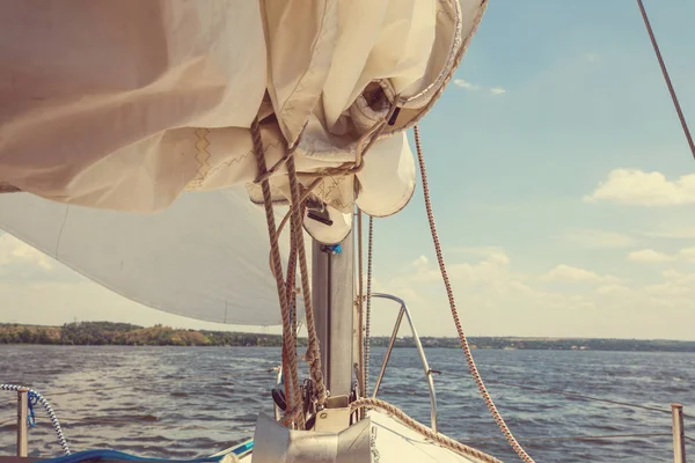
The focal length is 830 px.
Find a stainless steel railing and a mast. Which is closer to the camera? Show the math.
Stainless steel railing: at (418, 351), depth ~ 394.3 cm
Mast: at (335, 311), depth ~ 310.7 cm
Comparison: 310.7 < 394.3
Closer: mast
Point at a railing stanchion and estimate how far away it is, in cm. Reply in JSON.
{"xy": [22, 420], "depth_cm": 333.4}
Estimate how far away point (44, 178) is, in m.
1.712
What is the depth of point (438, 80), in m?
2.221
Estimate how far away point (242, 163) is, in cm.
200.9
